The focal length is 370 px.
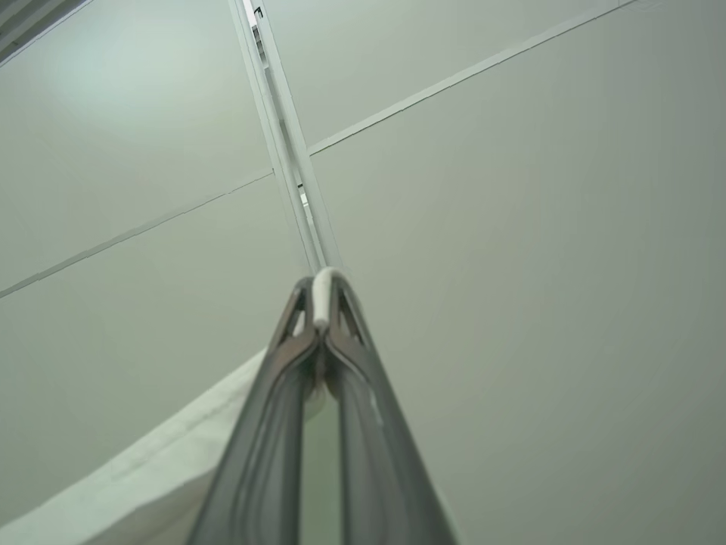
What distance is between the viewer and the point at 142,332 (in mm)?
676

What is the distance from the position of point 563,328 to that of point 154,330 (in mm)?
699

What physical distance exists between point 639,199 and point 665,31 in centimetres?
26.3

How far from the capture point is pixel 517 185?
0.601m

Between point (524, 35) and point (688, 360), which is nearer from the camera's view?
point (688, 360)

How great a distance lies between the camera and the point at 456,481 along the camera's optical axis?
1.913ft

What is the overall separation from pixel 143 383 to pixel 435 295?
0.551 metres

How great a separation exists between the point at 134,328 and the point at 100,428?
200 millimetres

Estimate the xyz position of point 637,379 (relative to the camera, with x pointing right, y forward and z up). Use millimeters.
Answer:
(379, 542, -148)

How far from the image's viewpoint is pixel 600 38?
59.0 centimetres

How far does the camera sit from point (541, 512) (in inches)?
21.69

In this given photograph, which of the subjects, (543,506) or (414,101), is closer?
(543,506)

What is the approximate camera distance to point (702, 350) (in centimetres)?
52.7

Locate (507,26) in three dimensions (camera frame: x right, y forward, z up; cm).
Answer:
(23.9, 62.7, 40.9)

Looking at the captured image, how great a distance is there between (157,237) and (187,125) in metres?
0.234

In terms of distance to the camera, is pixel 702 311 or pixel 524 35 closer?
pixel 702 311

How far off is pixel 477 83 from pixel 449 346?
438 millimetres

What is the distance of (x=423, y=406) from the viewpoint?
1.993ft

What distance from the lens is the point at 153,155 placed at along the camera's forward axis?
0.714 metres

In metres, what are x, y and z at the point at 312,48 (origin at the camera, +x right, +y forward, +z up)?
(-0.093, 0.675, 0.417)

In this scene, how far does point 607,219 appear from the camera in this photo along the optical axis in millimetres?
565
